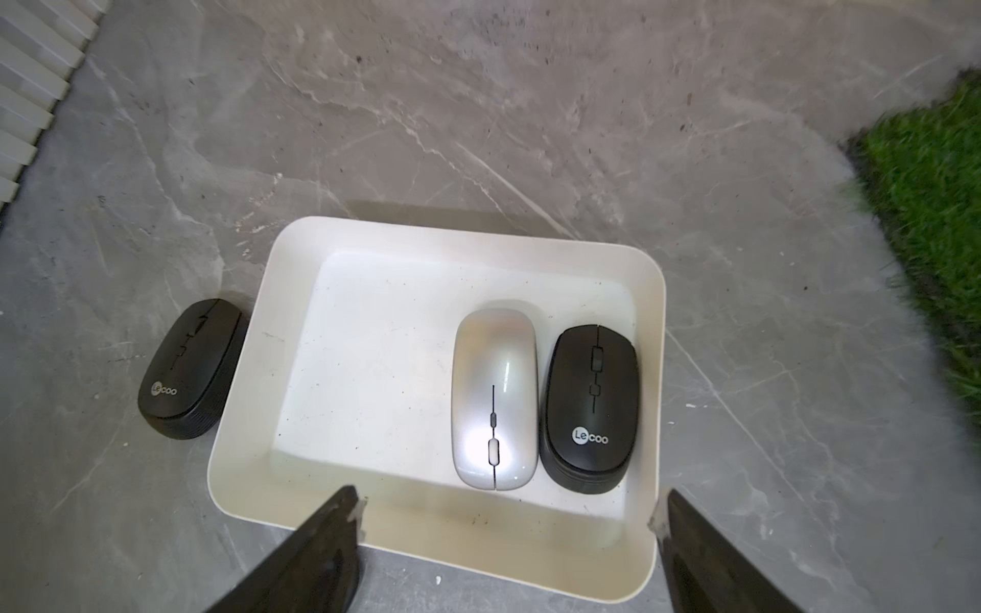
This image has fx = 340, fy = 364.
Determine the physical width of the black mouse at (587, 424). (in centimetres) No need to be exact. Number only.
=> 6
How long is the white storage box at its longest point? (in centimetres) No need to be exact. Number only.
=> 27
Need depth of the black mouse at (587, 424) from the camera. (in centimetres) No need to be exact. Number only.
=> 20
